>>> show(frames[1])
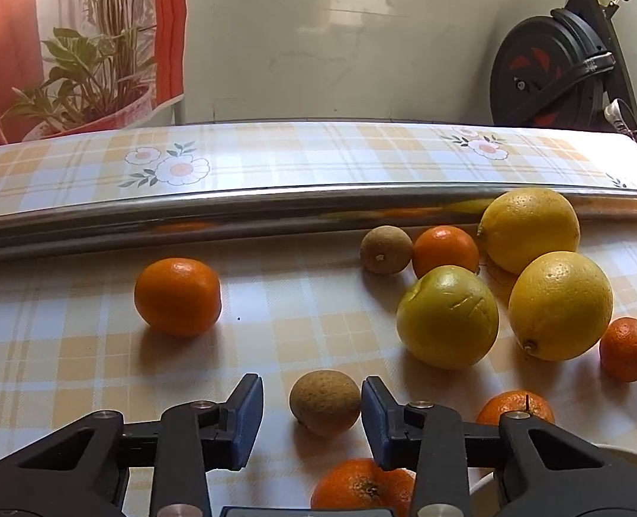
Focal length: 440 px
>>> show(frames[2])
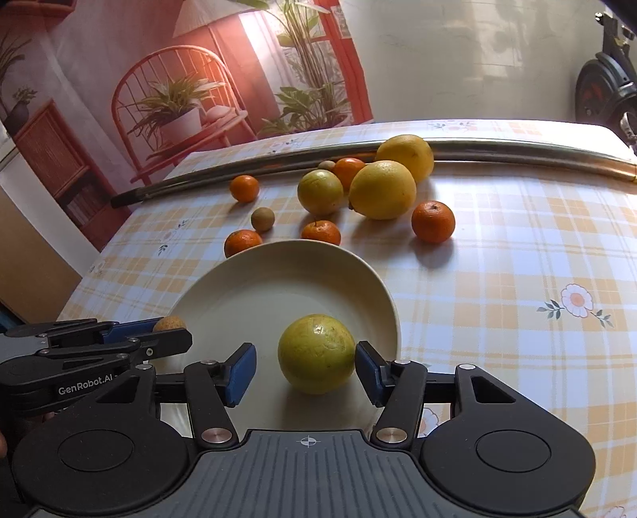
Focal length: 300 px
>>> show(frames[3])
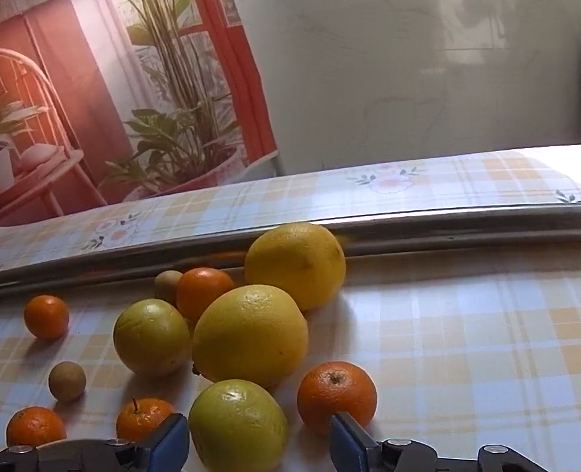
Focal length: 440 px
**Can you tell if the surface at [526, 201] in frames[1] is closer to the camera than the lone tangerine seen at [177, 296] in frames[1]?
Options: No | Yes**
No

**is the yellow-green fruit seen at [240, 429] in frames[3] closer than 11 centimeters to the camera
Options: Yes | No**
No

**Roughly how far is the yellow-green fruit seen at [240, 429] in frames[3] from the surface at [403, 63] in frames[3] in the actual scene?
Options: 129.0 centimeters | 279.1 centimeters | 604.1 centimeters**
129.0 centimeters

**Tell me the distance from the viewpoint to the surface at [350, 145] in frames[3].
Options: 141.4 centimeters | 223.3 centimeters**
141.4 centimeters

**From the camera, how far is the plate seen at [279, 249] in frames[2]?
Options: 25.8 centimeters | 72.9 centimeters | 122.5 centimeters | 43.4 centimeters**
25.8 centimeters

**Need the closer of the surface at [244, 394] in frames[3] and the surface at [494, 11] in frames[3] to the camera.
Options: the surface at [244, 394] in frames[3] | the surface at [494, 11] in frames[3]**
the surface at [244, 394] in frames[3]

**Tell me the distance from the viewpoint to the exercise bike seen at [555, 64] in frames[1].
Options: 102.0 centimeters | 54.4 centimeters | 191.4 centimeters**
102.0 centimeters

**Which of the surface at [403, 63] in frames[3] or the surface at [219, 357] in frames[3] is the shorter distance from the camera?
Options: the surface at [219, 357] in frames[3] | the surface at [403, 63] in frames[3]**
the surface at [219, 357] in frames[3]

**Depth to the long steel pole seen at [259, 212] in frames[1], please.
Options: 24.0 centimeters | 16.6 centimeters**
24.0 centimeters

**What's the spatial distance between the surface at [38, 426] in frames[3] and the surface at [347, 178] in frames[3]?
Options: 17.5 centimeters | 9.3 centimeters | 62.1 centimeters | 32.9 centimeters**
32.9 centimeters

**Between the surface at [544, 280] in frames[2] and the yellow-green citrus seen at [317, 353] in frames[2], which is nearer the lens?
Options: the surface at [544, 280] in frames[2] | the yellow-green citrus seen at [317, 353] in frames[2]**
the yellow-green citrus seen at [317, 353] in frames[2]

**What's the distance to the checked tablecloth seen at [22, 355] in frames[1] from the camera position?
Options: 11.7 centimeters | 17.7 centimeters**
17.7 centimeters

